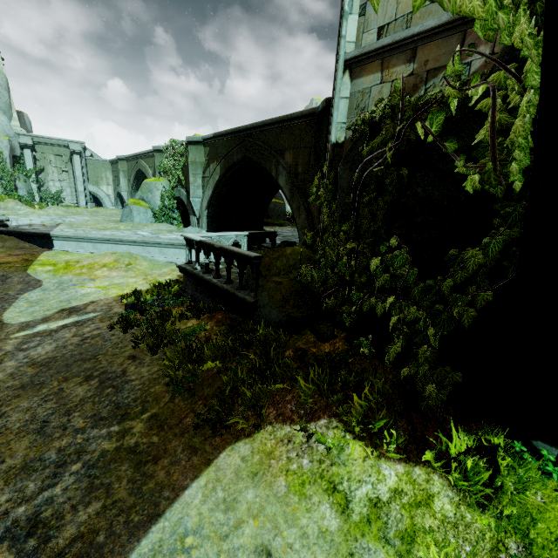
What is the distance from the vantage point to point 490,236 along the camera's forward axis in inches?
124

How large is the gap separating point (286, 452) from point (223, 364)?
6.04 ft

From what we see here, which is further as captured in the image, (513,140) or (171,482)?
(171,482)

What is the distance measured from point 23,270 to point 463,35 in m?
14.4

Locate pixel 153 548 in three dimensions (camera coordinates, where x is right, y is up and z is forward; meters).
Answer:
(-1.18, -2.53, 2.61)

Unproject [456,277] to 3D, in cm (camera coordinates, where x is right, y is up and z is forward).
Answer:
(210, 2, 330)

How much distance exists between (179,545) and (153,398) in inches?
83.2

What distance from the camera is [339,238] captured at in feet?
16.9

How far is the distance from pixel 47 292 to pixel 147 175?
47.2 ft

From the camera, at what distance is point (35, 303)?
839 cm

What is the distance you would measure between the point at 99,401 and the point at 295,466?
323 centimetres

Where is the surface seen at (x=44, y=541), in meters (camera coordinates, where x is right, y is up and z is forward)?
(-2.27, -2.54, 2.69)

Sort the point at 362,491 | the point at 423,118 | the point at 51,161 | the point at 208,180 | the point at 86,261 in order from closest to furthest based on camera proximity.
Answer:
the point at 362,491, the point at 423,118, the point at 86,261, the point at 208,180, the point at 51,161

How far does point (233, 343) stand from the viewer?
5.17 m

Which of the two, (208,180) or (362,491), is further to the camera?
(208,180)

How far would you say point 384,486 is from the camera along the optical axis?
9.89ft

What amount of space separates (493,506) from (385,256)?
2.93m

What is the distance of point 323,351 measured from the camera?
4473 mm

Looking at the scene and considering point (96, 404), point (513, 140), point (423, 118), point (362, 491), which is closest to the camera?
point (513, 140)

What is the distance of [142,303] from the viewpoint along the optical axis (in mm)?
8086

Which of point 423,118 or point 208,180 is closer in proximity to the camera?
point 423,118

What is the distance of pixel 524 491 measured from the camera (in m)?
2.91

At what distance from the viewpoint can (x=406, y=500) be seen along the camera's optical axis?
9.59ft
